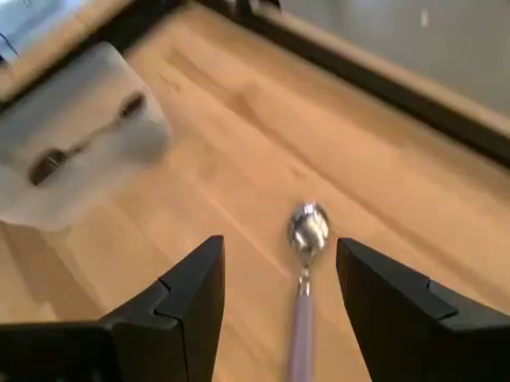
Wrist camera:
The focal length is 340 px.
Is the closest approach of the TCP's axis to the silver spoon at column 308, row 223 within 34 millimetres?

No.

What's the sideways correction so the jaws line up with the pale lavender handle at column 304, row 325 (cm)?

For the pale lavender handle at column 304, row 325: 2.5 centimetres right.

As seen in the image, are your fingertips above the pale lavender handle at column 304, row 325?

Yes.

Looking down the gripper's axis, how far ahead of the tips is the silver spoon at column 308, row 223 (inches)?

6.8 inches or so.

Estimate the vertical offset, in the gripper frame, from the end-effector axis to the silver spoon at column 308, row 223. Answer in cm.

The gripper's vertical error to the silver spoon at column 308, row 223, expressed in its own frame, is 7.5 centimetres down.

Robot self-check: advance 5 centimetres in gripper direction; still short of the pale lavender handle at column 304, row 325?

Yes.

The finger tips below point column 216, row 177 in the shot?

Yes.

